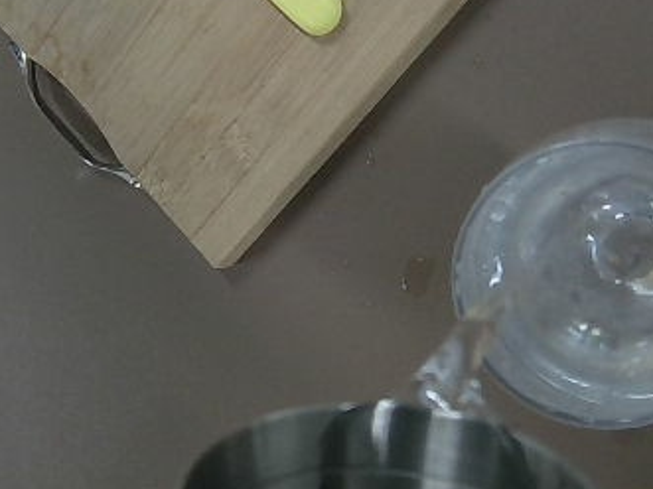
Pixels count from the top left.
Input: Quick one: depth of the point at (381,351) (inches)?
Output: 16.9in
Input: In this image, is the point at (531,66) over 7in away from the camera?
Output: yes
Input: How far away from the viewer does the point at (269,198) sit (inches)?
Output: 16.9in
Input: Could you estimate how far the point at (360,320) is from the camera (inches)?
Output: 17.0in
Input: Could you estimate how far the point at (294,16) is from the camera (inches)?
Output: 16.1in
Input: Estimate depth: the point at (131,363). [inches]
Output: 19.1in
